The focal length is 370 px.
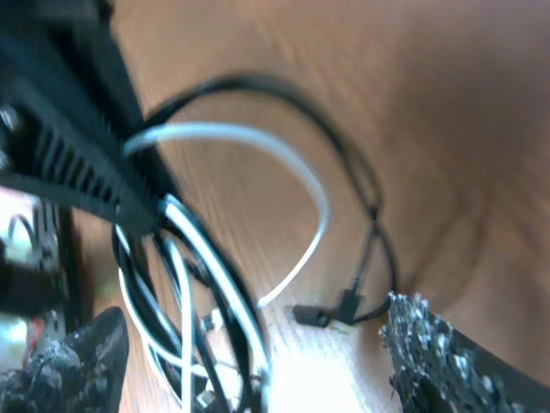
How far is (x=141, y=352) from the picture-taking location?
375mm

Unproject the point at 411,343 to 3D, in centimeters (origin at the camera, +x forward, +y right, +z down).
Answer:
(8.0, 2.9, 2.9)

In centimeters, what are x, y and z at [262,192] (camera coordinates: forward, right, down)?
(38.0, -1.3, -1.5)

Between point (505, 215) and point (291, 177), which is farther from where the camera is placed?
point (291, 177)

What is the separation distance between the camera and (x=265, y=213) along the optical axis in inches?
14.45

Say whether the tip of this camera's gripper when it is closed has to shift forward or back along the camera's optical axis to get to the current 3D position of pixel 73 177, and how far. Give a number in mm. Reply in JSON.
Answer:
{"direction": "forward", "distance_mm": 43}

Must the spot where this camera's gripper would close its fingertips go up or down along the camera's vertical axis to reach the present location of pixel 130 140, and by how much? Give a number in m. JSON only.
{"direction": "up", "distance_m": 0.060}

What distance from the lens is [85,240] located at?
0.505m

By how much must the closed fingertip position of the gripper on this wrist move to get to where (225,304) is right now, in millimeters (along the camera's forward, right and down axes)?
(37, -11, 0)

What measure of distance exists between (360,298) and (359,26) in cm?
29.1

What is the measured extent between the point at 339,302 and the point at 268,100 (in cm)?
24.7

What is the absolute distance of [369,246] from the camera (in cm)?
30.3

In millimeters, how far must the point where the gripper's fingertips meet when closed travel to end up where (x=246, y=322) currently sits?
36

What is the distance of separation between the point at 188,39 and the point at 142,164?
1.698 feet

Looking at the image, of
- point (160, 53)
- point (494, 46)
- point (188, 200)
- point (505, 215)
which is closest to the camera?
point (505, 215)

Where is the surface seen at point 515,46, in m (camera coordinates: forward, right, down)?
(0.312, 0.193, -0.129)

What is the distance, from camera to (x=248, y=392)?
0.459ft

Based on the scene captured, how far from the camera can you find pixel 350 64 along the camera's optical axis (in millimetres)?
392

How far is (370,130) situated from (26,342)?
43.9 cm

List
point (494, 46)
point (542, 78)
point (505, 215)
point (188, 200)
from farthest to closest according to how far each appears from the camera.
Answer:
point (188, 200) > point (494, 46) > point (542, 78) > point (505, 215)

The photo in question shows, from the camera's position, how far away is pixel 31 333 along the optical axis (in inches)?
16.16

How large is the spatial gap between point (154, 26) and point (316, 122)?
1.527ft

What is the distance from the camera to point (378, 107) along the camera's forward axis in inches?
13.89

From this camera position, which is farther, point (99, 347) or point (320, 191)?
point (320, 191)

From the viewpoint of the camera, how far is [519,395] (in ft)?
0.195

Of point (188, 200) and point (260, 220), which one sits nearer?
point (260, 220)

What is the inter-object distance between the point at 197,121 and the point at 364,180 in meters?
0.254
